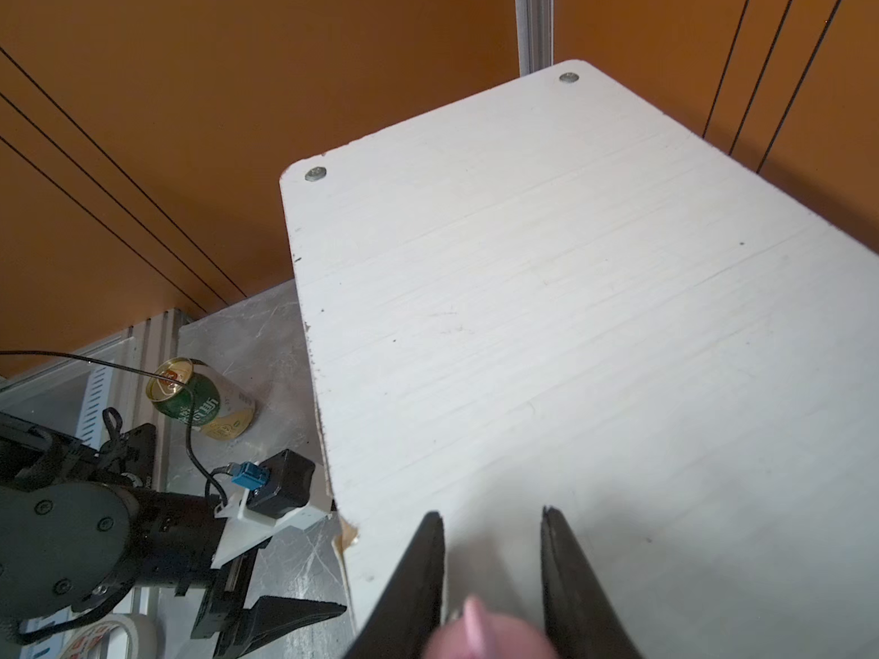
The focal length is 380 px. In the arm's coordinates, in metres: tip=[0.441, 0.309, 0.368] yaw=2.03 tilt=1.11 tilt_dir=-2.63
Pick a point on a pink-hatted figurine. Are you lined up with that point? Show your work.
Pink-hatted figurine: at (479, 626)
Where the gripper would land if lowered straight down: (497, 536)
Offset right in the picture ~ 0.001 m
Offset up in the picture ~ -0.017 m
Picture right, in the arm's axes = (cos(yaw), sin(yaw)) = (cos(2.03), sin(2.03)) = (-0.443, 0.896)
Picture up, in the arm's axes = (-sin(yaw), cos(yaw)) = (-0.896, -0.443)
Move = offset right * picture right + offset up * picture up = 0.001 * (-0.443, 0.896) + (-0.017) * (-0.896, -0.443) = (0.015, 0.008) m
Target = tip + move = (0.441, 0.309) + (0.015, 0.008) = (0.456, 0.317) m
Length of the move = sqrt(0.015**2 + 0.008**2) = 0.017 m
Lined up (within 0.02 m)? 0.017 < 0.02, so yes
